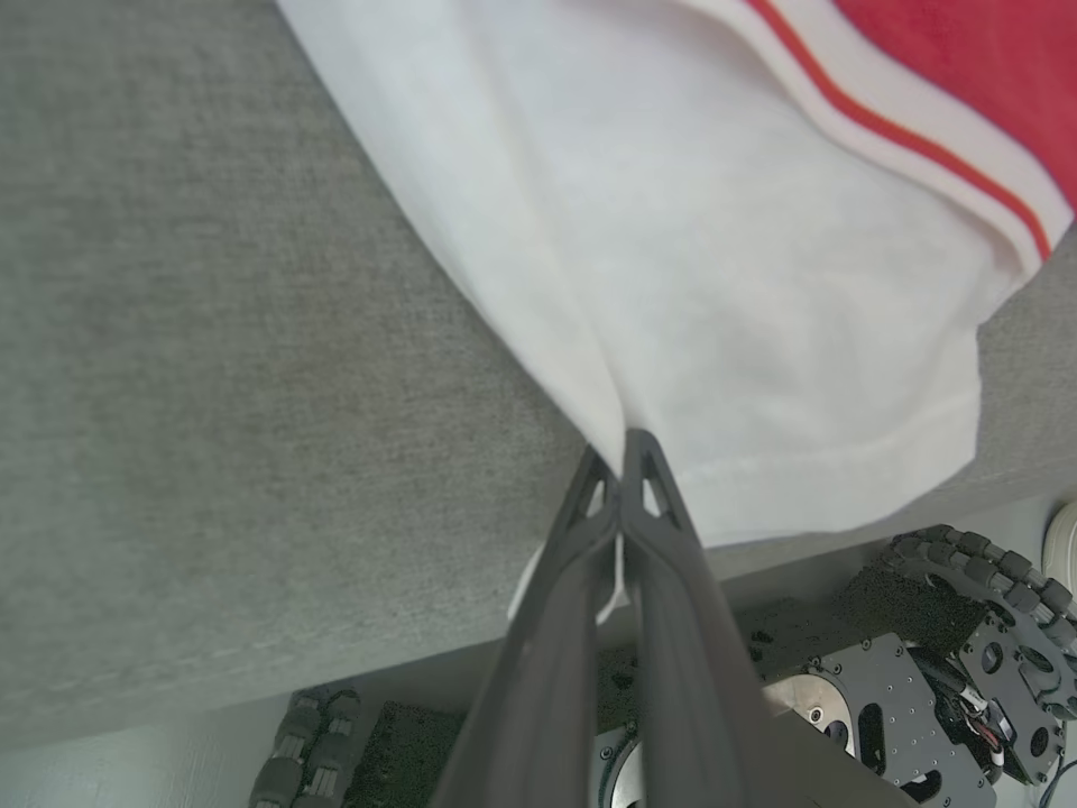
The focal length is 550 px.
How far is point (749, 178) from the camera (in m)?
0.093
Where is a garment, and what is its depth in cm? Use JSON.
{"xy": [737, 290], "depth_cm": 9.8}
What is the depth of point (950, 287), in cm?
11.2
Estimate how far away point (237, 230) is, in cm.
7.6
